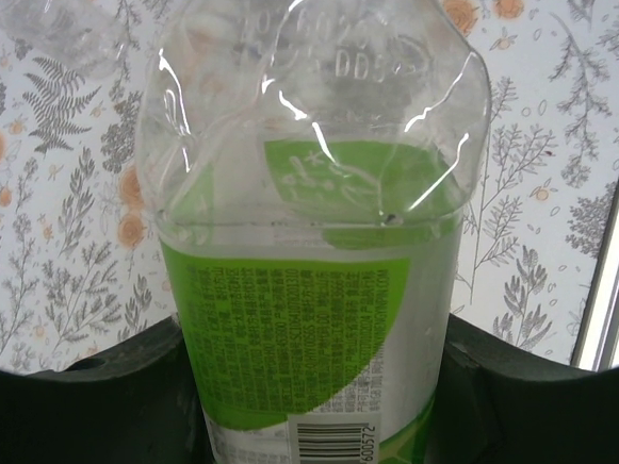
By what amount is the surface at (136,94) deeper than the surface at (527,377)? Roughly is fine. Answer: 34 cm
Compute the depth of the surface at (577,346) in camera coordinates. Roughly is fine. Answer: 28 cm
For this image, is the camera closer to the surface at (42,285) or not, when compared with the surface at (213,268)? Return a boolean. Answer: false
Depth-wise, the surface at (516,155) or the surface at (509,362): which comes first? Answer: the surface at (509,362)
